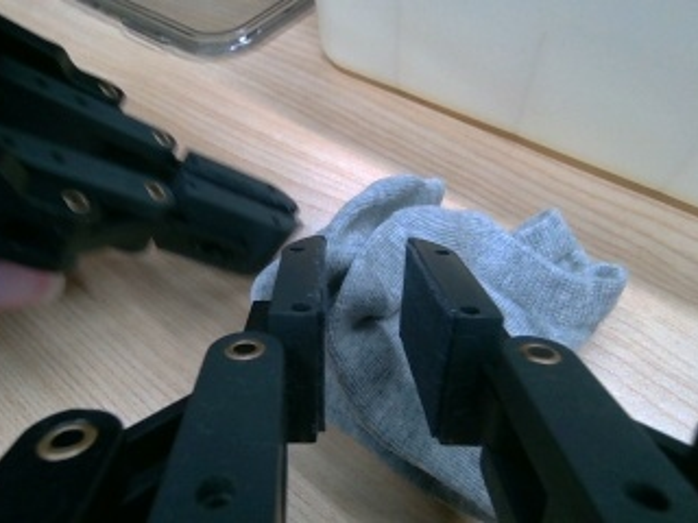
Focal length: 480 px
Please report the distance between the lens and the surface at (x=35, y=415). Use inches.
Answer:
The camera is 5.4 inches from the surface at (x=35, y=415).
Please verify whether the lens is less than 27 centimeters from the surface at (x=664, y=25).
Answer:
Yes
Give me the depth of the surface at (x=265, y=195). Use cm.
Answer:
15.1 centimeters or so.
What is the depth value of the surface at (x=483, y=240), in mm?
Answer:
Somewhere near 121 millimeters.
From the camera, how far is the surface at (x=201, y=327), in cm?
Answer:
The surface at (x=201, y=327) sits about 15.3 centimeters away.
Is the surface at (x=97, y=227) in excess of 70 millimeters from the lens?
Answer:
Yes
